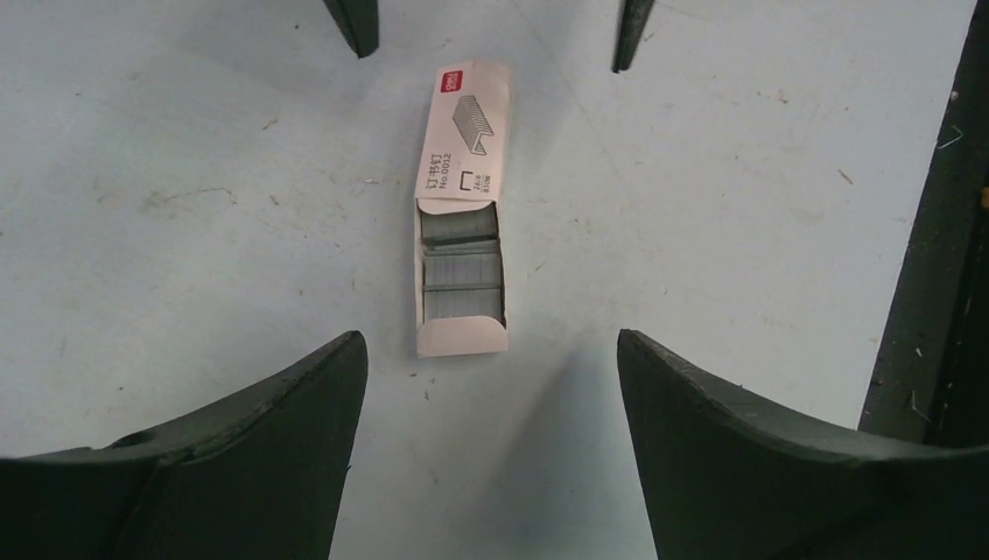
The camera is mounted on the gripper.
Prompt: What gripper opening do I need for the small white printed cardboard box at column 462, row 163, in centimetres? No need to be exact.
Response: 3 centimetres

